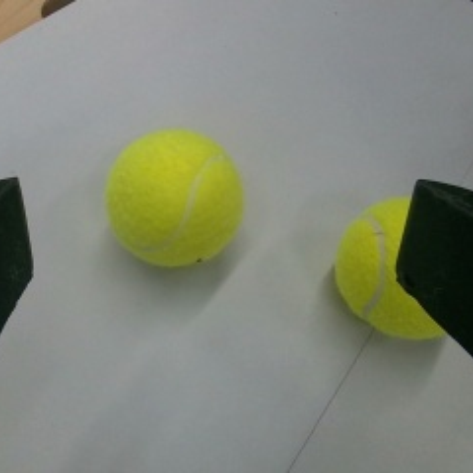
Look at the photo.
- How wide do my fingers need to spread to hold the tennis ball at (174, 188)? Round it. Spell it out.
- six centimetres
